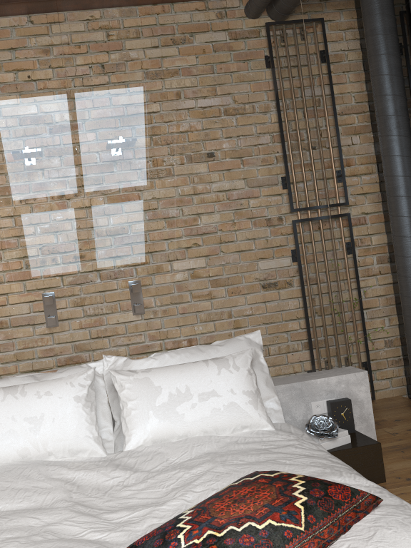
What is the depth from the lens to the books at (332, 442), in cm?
325.5
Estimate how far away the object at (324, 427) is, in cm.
319.1
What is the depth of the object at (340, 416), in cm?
340.3
